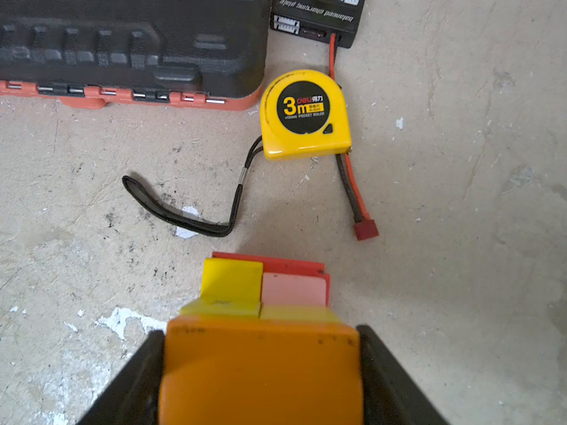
Input: If a horizontal line sweeps down the photo from its top edge, which would it touch first, the yellow tape measure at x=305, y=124 or the orange block at x=258, y=379?
Output: The yellow tape measure.
Input: Towing the orange block at x=258, y=379 and the yellow tape measure away from the lens together, is the yellow tape measure the trailing one?
Output: No.
